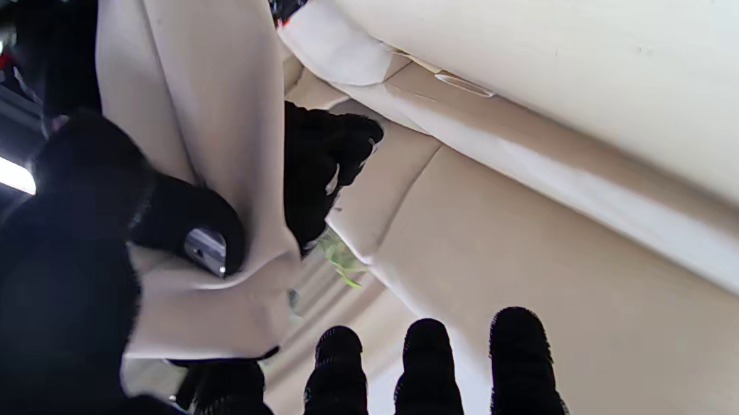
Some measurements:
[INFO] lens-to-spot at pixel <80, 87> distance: 12.9 centimeters
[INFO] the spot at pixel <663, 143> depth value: 39.6 centimeters
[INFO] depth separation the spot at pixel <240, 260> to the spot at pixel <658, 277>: 25.9 centimeters
